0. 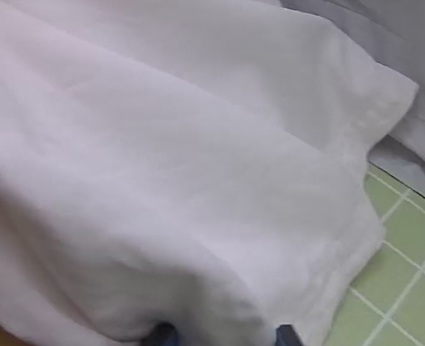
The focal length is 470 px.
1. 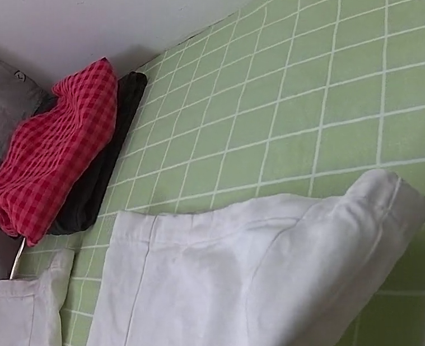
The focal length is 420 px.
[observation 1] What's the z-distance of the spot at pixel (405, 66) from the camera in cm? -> Roughly 24.6 centimeters
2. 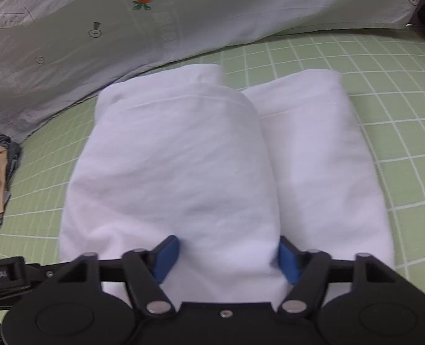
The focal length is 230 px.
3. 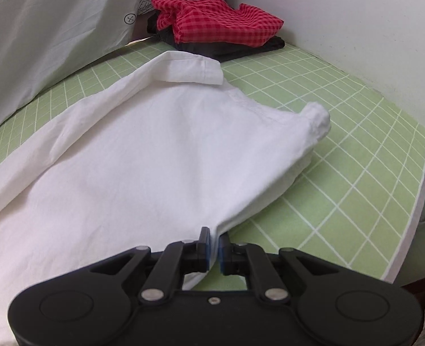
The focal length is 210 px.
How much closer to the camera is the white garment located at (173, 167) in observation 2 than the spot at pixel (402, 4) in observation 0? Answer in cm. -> 15.7 centimeters
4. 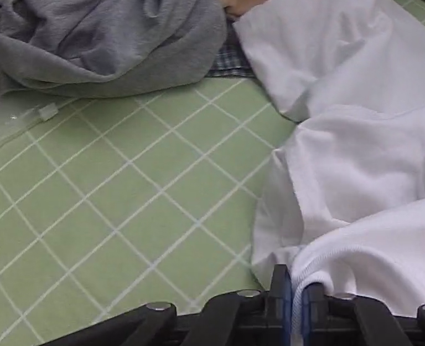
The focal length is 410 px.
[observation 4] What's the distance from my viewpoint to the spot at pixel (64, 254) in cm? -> Roughly 27.7 centimeters
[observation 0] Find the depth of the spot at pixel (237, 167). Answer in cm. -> Roughly 16.8 centimeters
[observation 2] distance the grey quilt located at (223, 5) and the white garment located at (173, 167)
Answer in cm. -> Roughly 32.3 centimeters
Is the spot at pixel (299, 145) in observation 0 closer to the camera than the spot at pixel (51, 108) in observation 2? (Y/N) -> Y
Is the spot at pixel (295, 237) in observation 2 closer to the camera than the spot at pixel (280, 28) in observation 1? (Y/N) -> Y
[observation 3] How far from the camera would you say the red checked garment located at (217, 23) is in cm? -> Roughly 29.1 centimeters
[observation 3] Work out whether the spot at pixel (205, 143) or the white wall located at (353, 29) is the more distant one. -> The white wall located at (353, 29)
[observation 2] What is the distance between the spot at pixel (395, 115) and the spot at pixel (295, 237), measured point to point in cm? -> Roughly 17.9 centimeters
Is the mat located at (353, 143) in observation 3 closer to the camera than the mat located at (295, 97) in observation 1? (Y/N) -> Y
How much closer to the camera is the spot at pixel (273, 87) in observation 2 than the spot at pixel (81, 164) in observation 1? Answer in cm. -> 25.5 centimeters
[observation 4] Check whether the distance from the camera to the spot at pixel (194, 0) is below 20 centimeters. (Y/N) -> N
